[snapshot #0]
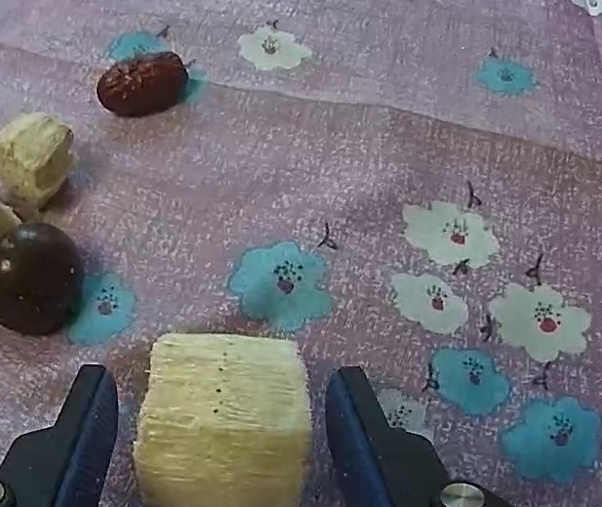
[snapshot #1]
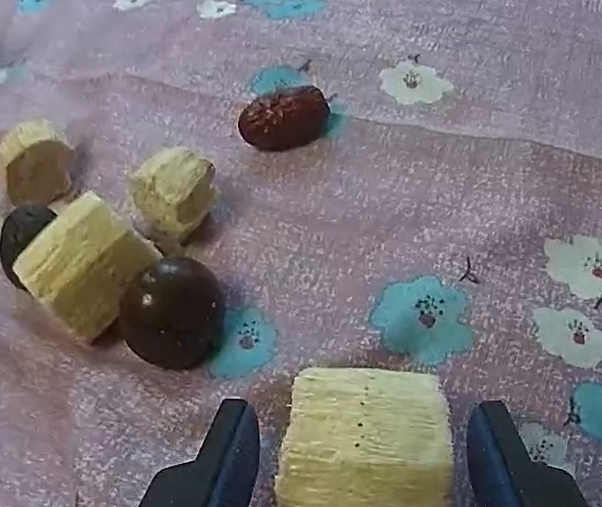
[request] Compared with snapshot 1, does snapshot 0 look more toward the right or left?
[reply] right
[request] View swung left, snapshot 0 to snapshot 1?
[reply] yes
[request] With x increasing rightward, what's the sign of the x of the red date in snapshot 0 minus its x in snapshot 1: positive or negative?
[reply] negative
